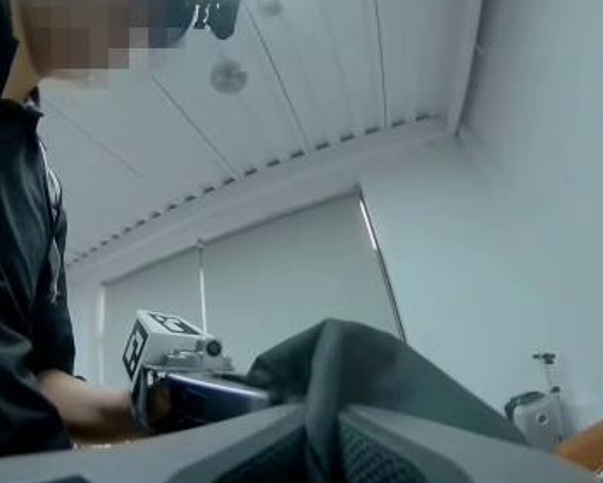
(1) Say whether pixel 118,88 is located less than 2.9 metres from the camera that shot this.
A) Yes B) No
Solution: A
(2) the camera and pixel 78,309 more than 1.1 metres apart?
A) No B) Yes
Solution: B
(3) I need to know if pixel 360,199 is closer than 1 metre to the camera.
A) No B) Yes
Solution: A
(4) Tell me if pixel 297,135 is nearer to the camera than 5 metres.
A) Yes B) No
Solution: A
